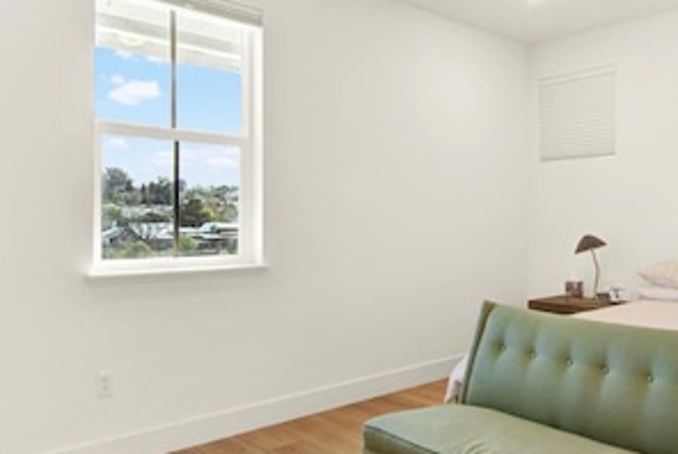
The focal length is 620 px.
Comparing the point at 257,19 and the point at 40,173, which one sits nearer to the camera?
the point at 40,173

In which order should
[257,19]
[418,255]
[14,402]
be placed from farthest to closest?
[418,255], [257,19], [14,402]

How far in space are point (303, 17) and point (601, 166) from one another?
2436 millimetres

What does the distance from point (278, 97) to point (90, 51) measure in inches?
38.4

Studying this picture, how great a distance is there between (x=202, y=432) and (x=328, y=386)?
2.67 feet

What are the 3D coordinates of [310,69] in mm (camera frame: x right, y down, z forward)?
(-141, -927, 3729)

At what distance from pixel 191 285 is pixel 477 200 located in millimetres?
2307

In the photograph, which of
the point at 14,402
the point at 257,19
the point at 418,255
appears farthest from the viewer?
the point at 418,255

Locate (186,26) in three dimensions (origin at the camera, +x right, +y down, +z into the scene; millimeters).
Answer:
(-765, -1048, 3399)

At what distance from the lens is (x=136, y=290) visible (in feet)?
10.4

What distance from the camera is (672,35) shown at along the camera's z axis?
158 inches

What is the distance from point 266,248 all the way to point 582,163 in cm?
257

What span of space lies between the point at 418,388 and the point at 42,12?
3.03 m

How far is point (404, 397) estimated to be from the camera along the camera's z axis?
4009mm

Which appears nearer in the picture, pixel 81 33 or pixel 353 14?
pixel 81 33

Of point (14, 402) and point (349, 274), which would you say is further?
point (349, 274)

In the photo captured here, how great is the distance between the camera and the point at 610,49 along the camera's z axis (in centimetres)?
439

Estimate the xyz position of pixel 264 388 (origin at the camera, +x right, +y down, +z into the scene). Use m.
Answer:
(-0.39, 0.91, 3.58)

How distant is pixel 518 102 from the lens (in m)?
4.92

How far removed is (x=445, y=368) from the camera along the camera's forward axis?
14.7 feet

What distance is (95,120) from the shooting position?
10.1 feet

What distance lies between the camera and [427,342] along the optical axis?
4.37 meters

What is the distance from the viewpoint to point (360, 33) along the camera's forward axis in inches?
155
